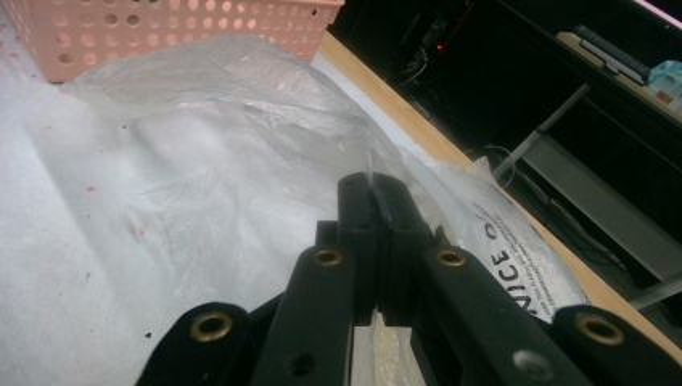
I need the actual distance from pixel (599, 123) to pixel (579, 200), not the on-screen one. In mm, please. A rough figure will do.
I'd say 333 millimetres.
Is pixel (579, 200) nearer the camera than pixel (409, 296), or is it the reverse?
Pixel (409, 296), by the look of it.
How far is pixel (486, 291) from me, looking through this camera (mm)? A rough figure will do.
The depth is 62 millimetres.
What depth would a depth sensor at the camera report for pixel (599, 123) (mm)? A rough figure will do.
The depth is 1331 millimetres.
